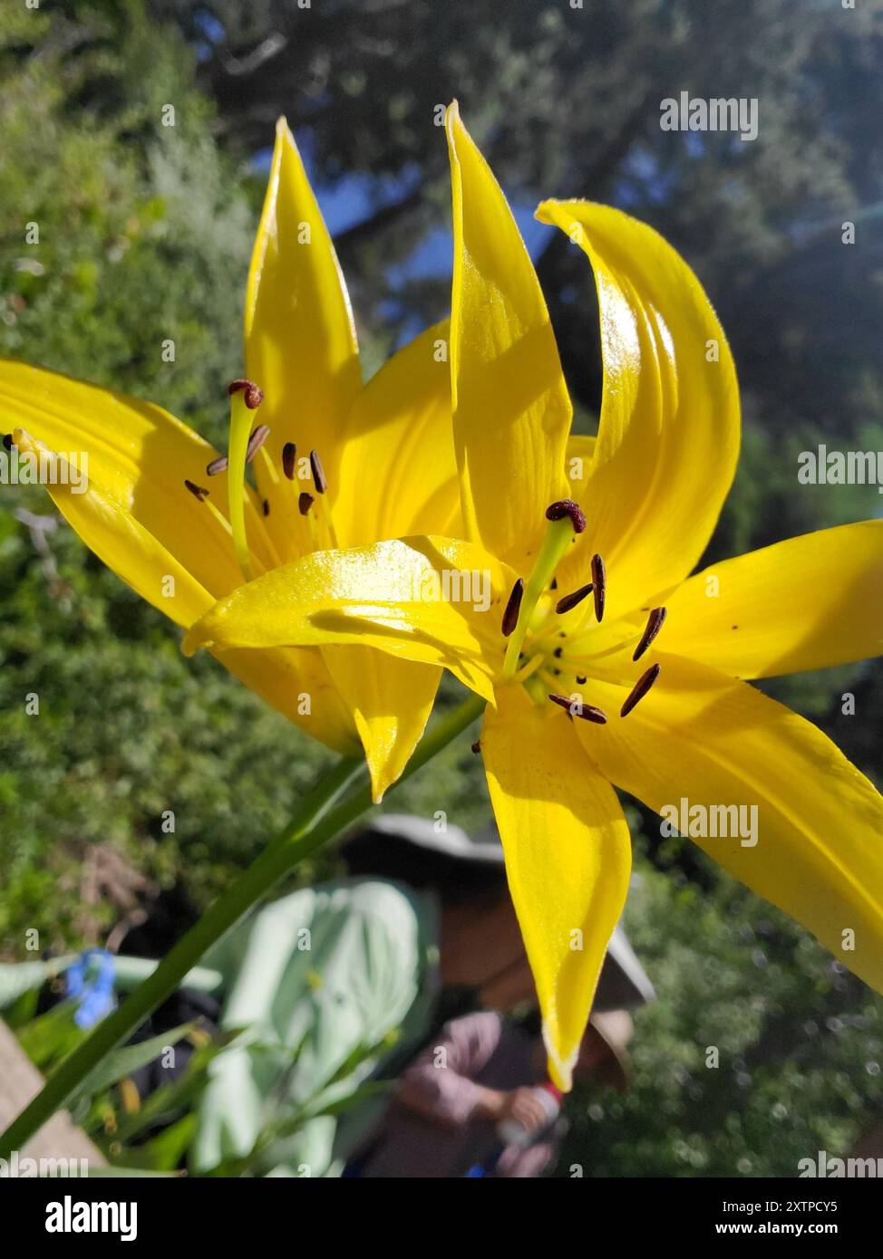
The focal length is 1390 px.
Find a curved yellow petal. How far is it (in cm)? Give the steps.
Pixel: (503, 368)
Endpoints: (453, 107), (526, 571)
Apparent span = √((526 - 453)² + (571 - 107)²) = 470 px
Physical span ≈ 8.5 cm
Distance = focal length × physical span / apparent span = 1390 × 8.5 / 470 = 25.1 cm
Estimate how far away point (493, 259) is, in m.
0.245
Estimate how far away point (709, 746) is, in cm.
26.4
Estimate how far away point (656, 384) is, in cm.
26.3
